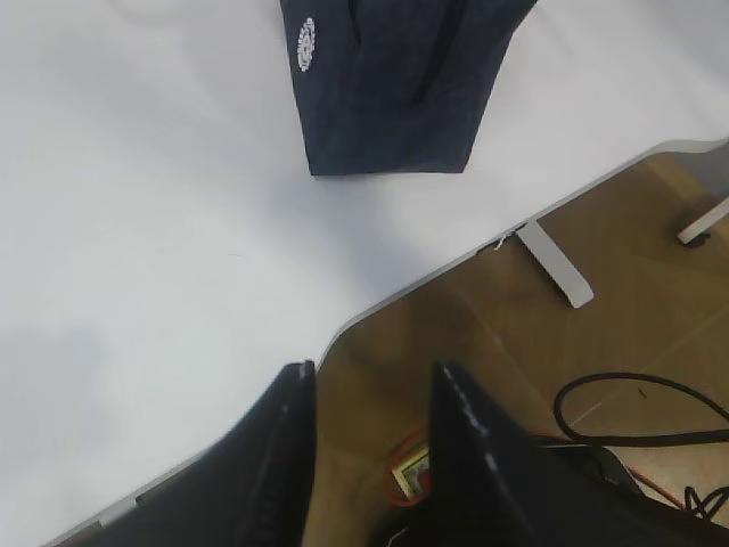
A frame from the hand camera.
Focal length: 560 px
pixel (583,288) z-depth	118.7 centimetres
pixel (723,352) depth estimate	118.9 centimetres
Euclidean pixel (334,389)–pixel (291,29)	76.4 centimetres
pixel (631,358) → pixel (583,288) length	16.8 centimetres
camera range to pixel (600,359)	115.2 centimetres
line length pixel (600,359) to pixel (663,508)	61.2 centimetres
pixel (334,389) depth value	107.0 centimetres
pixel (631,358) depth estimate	116.2 centimetres
